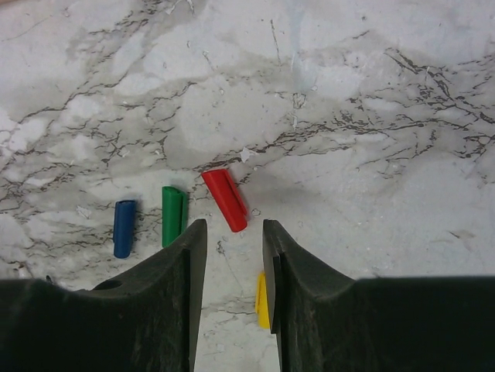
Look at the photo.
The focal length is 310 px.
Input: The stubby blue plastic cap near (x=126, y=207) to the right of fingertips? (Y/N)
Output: N
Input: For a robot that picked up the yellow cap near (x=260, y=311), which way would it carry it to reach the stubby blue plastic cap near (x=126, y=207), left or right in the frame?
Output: left
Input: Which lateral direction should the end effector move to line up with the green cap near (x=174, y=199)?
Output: left
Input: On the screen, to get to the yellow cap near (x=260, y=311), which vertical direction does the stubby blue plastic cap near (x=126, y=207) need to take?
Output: down
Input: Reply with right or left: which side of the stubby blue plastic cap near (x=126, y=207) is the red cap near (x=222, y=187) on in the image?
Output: right
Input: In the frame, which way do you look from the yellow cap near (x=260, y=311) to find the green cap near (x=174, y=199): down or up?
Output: up
